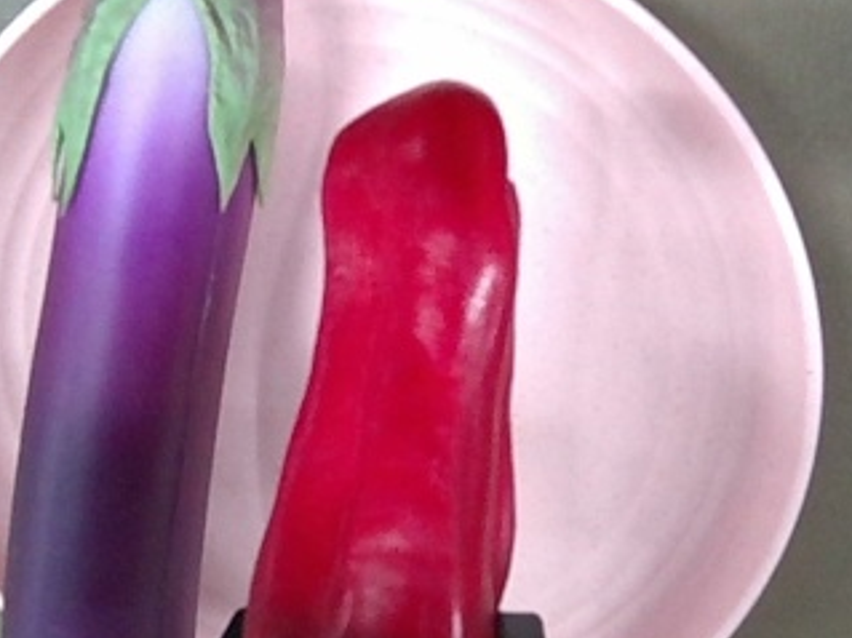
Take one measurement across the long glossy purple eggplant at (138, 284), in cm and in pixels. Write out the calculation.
Real size ≈ 3.3 cm
Edges: (50, 271), (234, 299)
Apparent size = √((234 − 50)² + (299 − 271)²) = 186 px
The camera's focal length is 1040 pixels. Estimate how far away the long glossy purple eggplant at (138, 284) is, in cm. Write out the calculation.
Depth = focal length × real size ÷ apparent size = 1040 × 3.3 ÷ 186 = 18.5 cm
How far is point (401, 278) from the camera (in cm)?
13.2
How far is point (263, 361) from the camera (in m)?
0.244
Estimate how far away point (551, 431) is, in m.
0.239
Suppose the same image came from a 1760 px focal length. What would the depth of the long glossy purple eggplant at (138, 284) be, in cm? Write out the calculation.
Depth = focal length × real size ÷ apparent size = 1760 × 3.3 ÷ 186 = 31.2 cm
